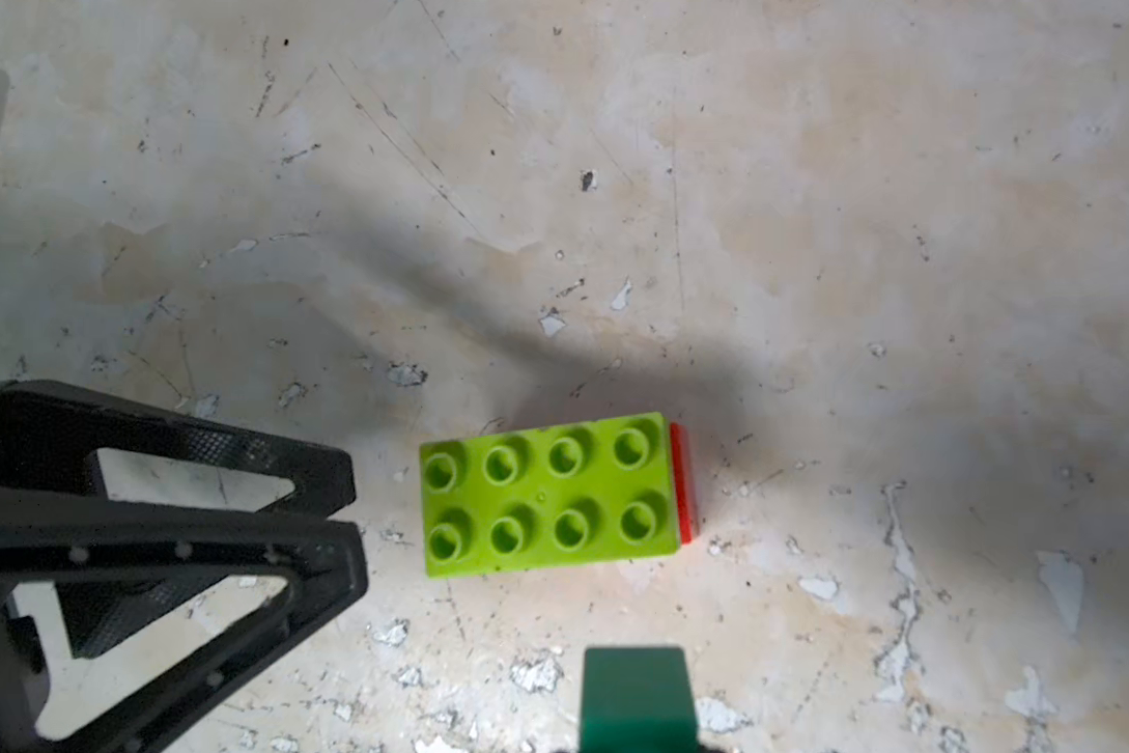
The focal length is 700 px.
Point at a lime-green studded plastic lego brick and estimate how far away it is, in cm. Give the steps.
Pixel: (548, 497)
Edge pixels: (422, 508), (675, 482)
Size in pixels = √((675 − 422)² + (508 − 482)²) = 254 px
Physical size ≈ 6.2 cm
Depth = focal length × physical size ÷ size in pixels = 700 × 6.2 ÷ 254 = 17.1 cm
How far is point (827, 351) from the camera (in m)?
0.206
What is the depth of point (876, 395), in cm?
20.1
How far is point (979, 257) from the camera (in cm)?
20.0
